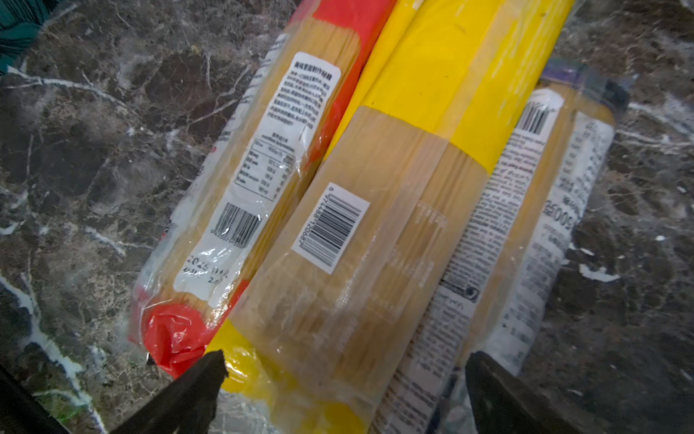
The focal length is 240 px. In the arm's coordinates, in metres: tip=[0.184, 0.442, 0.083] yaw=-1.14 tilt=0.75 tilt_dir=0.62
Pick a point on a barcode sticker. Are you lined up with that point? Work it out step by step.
Barcode sticker: at (329, 229)
Going straight down, the gripper lands at: (347, 354)
Error right in the picture ≈ -0.009 m
Error up in the picture ≈ 0.053 m
Picture right, in the arm's axes = (cos(yaw), sin(yaw)) = (cos(-1.14), sin(-1.14)) = (0.418, -0.909)
Picture up, in the arm's axes = (-sin(yaw), cos(yaw)) = (0.909, 0.418)
Move = error right * picture right + error up * picture up = -0.009 * (0.418, -0.909) + 0.053 * (0.909, 0.418) = (0.044, 0.030) m
Goal = tip + move = (0.184, 0.442) + (0.044, 0.030) = (0.228, 0.472) m
Distance to move = sqrt(0.044^2 + 0.030^2) = 0.053 m
Lined up (within 0.02 m)? 0.053 >= 0.02, so no
